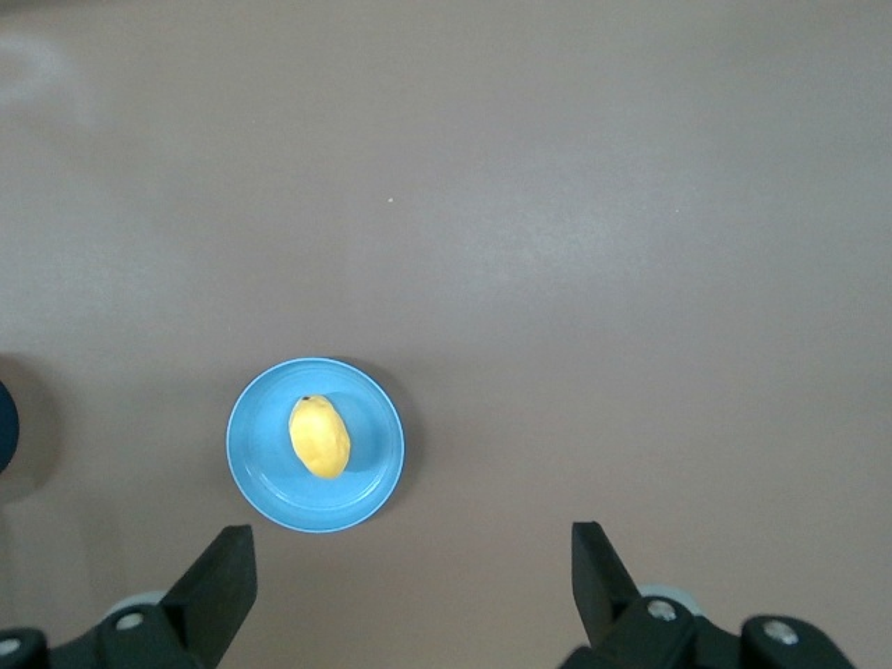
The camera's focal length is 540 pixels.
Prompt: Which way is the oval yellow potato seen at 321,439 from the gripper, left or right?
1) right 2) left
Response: 2

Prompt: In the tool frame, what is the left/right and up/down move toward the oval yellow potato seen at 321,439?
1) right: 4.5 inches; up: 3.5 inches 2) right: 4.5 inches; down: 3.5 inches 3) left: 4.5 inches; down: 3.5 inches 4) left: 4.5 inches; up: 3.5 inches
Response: 3

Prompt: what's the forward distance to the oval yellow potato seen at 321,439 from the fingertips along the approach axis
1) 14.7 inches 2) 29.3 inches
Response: 1

